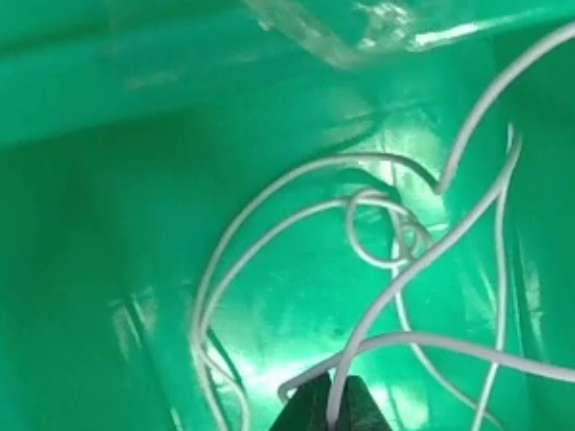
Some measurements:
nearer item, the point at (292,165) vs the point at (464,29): the point at (464,29)
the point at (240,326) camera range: 19.2 centimeters
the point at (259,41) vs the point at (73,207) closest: the point at (259,41)
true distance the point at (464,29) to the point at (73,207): 9.7 centimeters
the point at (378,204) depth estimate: 18.1 centimeters
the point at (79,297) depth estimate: 14.7 centimeters
